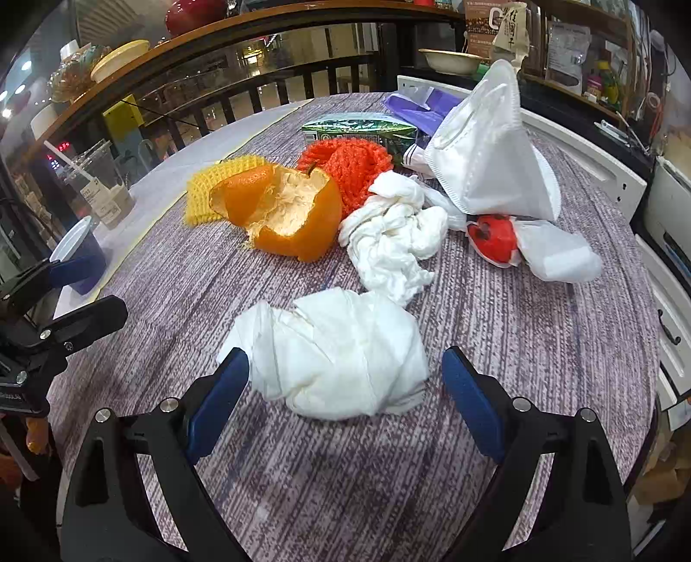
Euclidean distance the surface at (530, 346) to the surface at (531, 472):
0.096 meters
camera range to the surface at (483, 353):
0.121 meters
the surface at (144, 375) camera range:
0.131 meters
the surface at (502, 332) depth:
0.126 meters
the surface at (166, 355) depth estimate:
0.141 meters
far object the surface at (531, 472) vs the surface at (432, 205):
the surface at (432, 205)
